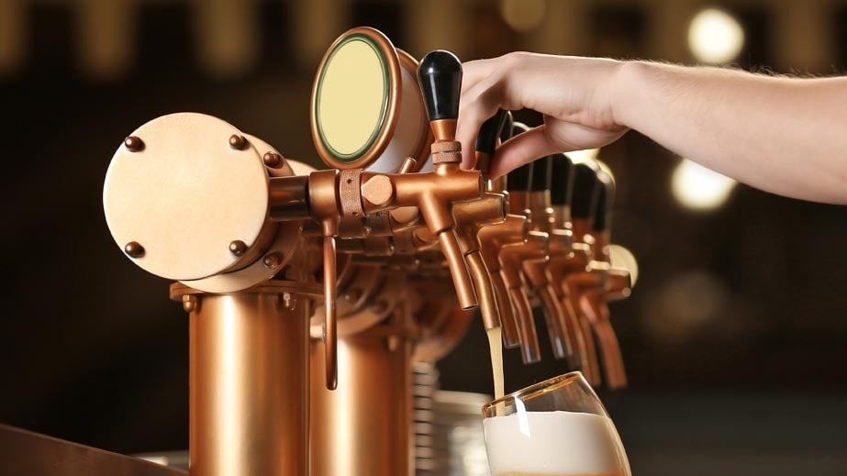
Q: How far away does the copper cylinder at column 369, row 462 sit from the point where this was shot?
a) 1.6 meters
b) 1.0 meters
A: a) 1.6 meters
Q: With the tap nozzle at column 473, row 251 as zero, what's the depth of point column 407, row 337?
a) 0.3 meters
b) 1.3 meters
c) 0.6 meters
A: a) 0.3 meters
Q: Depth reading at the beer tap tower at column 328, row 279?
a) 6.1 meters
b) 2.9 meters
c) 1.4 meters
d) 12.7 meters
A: c) 1.4 meters
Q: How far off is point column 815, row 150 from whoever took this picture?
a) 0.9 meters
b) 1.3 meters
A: b) 1.3 meters
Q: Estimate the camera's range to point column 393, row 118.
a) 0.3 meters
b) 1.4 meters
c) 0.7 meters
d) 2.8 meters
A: b) 1.4 meters
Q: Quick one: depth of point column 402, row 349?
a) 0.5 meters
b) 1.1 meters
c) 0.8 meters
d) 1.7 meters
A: d) 1.7 meters
